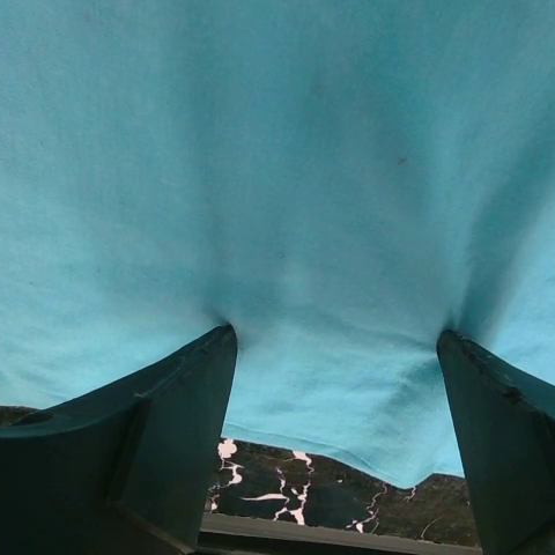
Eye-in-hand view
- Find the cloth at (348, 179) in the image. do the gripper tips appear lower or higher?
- lower
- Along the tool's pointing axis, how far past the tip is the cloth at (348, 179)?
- 0.013 metres
